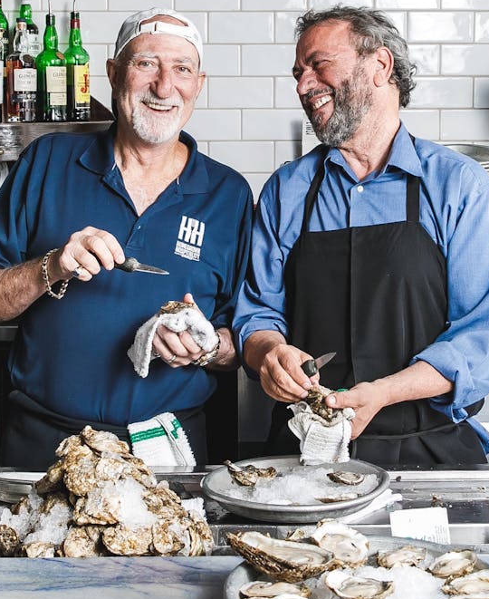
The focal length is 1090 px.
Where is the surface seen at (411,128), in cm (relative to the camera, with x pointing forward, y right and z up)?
(454, 70, 72)

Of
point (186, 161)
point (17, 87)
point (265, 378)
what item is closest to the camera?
point (265, 378)

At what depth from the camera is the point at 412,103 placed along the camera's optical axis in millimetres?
4546

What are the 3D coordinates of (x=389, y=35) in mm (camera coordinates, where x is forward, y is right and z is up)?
(2724, 366, 663)

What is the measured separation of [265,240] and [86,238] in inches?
23.4

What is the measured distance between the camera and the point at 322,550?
1.42 metres

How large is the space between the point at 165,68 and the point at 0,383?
1.65m

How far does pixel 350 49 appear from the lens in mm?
2705

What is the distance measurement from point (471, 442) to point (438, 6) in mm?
2404

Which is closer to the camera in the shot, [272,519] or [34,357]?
[272,519]

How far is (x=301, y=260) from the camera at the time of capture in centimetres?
275

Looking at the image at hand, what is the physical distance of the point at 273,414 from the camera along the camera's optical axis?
2851mm

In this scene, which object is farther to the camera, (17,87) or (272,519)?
(17,87)

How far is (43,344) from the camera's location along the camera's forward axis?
273 centimetres

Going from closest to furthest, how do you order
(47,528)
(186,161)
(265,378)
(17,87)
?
(47,528)
(265,378)
(186,161)
(17,87)

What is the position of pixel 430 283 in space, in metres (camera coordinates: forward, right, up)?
(2.66, 0.46, 0.04)

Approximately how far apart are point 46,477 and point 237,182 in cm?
138

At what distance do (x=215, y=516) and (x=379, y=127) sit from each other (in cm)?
127

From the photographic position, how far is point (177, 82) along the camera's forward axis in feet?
8.96

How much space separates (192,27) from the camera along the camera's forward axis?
281cm

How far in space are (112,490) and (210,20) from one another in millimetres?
3246

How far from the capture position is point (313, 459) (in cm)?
204
